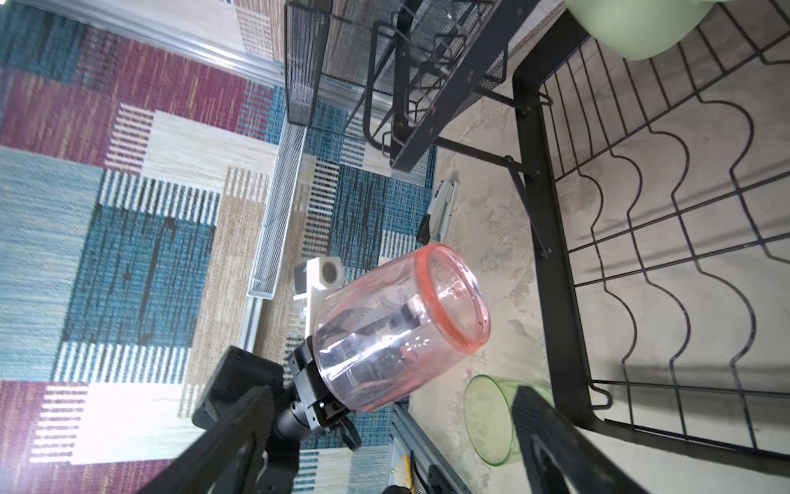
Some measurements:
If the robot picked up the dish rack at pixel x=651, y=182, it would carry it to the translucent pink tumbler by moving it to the left in the frame.
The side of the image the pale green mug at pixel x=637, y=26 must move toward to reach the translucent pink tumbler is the left.
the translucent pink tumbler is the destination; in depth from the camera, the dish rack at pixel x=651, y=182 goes closer
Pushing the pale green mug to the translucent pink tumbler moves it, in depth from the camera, closer
